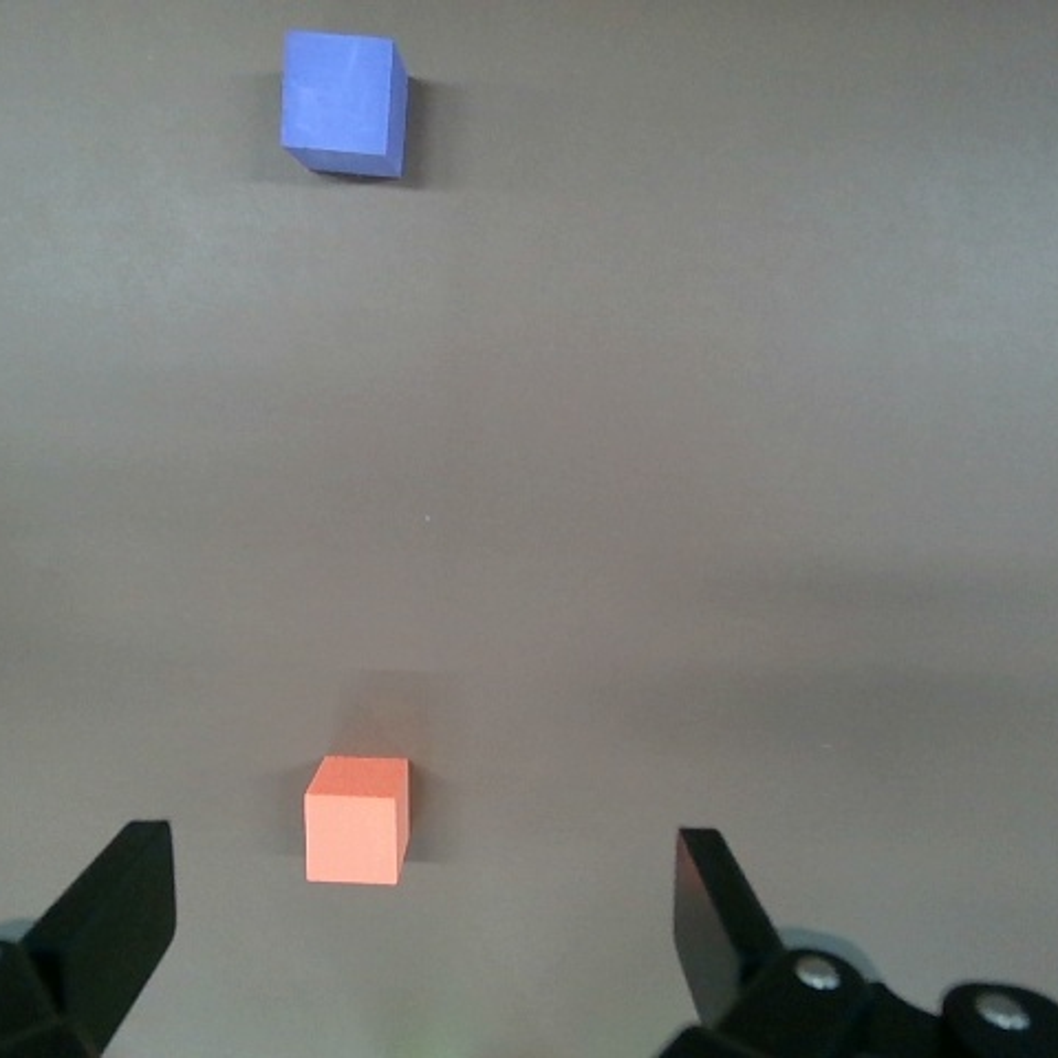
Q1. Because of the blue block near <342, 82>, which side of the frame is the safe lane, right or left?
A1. Right

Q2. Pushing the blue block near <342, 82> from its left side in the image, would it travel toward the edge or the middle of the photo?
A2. The middle

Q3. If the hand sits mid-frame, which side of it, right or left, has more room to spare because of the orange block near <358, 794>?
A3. Right

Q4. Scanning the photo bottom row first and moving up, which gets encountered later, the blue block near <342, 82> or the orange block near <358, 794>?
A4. The blue block

